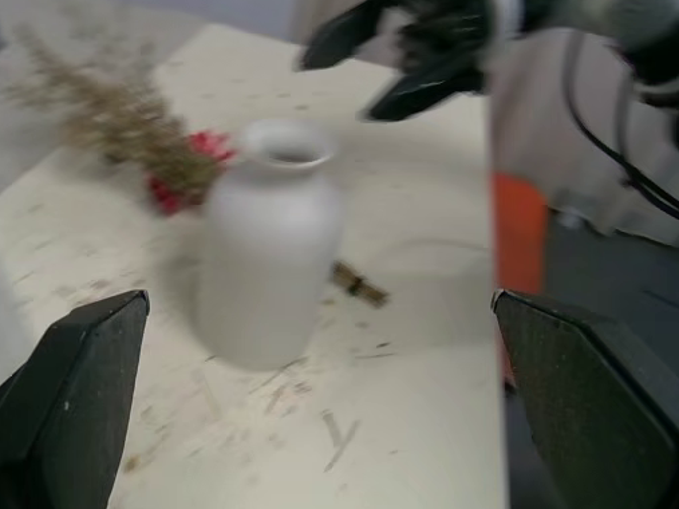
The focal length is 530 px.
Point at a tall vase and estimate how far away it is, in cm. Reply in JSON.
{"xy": [273, 209], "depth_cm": 24.9}
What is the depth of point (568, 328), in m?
0.079
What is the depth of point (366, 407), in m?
0.311
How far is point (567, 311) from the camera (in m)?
0.083
